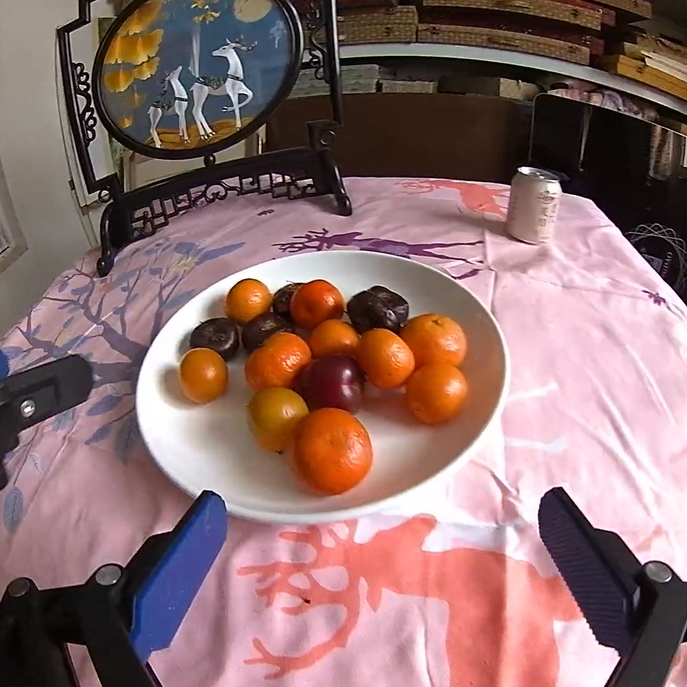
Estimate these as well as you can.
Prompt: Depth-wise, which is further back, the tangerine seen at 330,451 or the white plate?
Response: The white plate.

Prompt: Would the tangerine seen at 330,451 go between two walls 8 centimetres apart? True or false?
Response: True.

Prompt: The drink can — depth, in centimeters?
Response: Approximately 39.4 centimetres.

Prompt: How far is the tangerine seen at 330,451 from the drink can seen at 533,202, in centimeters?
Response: Approximately 38.6 centimetres.

